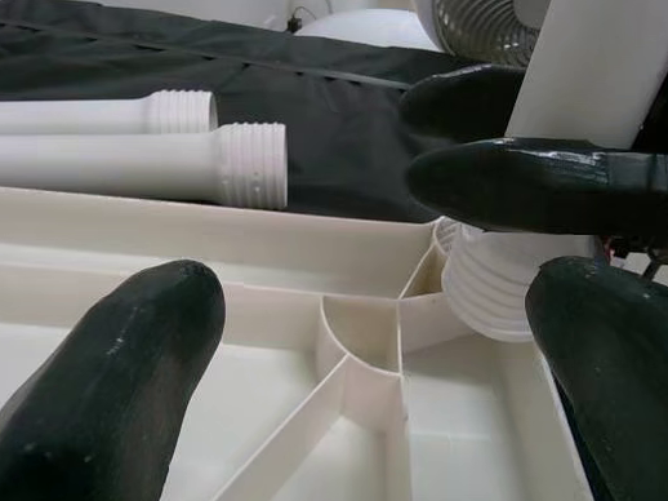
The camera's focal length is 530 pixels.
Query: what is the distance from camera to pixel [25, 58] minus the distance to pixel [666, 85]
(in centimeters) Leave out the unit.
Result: 32.0
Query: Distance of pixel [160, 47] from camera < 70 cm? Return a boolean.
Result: True
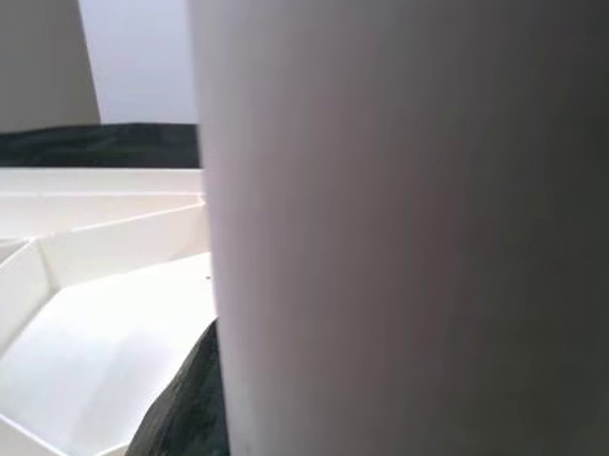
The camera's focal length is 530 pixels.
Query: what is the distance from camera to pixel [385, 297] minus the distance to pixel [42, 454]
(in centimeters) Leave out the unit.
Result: -12.7
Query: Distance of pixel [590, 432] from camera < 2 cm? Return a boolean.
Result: False
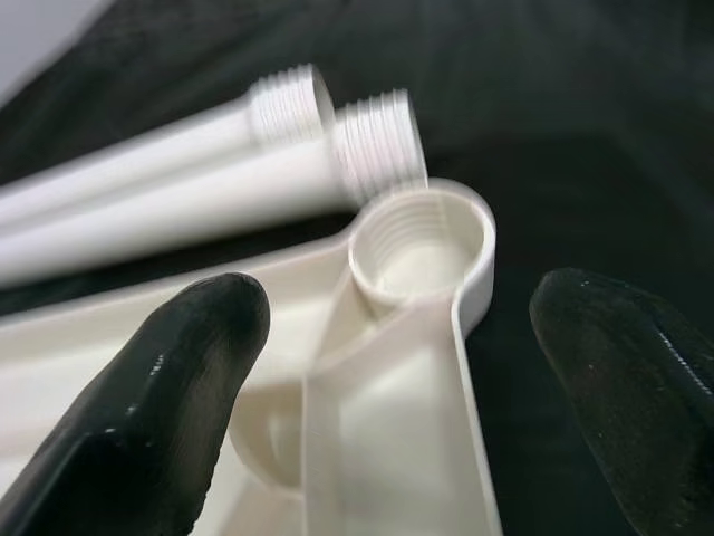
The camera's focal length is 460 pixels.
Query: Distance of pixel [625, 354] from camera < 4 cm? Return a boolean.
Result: False
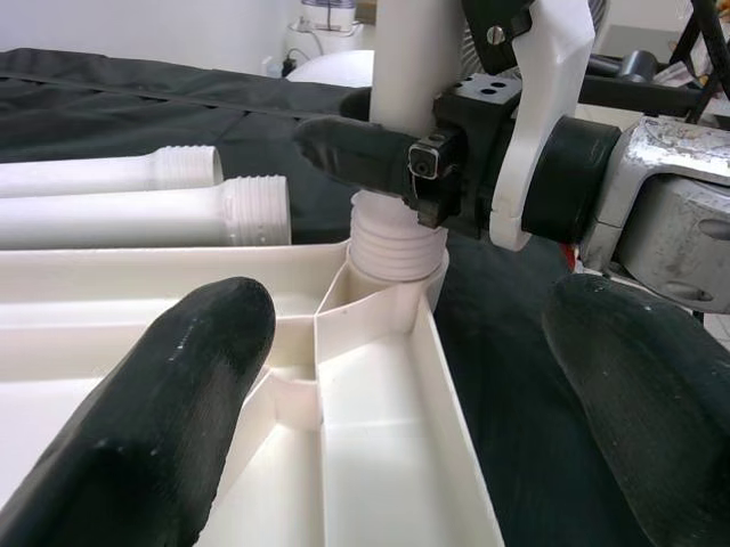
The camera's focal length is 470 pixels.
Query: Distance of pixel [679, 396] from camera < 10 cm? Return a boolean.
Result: True
